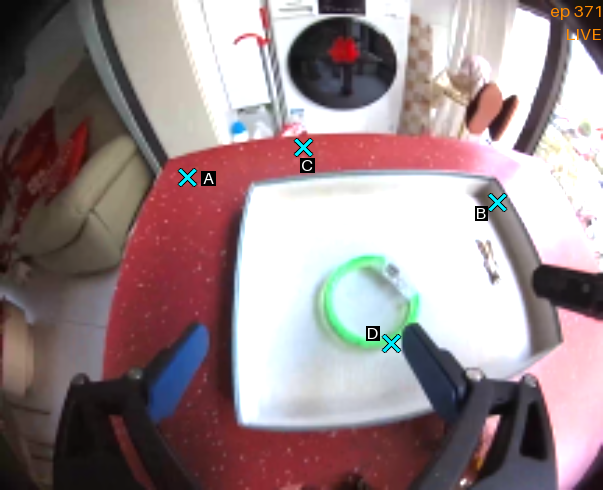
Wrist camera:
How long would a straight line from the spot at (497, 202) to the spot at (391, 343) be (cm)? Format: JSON {"answer_cm": 21.1}
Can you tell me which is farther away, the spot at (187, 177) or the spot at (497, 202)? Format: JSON {"answer": "spot at (187, 177)"}
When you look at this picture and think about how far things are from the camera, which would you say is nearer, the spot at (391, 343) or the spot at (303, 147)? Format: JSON {"answer": "spot at (391, 343)"}
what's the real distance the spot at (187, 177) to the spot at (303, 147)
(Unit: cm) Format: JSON {"answer_cm": 17.2}
